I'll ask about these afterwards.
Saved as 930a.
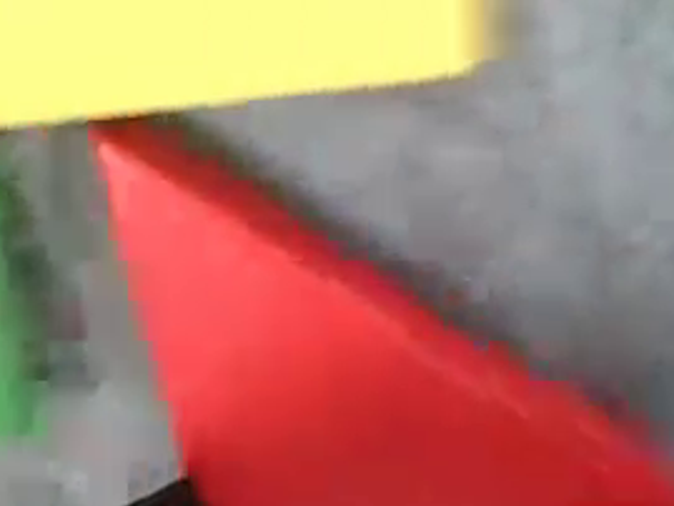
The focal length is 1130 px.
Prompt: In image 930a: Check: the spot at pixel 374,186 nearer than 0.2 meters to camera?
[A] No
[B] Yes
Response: [B] Yes

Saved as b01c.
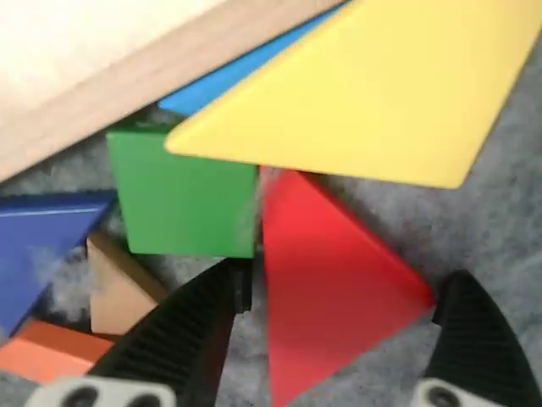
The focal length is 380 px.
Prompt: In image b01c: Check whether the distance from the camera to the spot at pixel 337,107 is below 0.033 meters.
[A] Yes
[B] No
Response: [B] No

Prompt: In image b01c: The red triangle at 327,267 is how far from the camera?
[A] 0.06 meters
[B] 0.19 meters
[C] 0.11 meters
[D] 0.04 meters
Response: [C] 0.11 meters

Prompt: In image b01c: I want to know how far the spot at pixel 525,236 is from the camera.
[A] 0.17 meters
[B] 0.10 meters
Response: [B] 0.10 meters

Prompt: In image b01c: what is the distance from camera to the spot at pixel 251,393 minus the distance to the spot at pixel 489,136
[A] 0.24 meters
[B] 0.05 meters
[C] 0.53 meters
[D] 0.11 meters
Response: [B] 0.05 meters

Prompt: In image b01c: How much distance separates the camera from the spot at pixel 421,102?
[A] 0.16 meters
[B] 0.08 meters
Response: [B] 0.08 meters

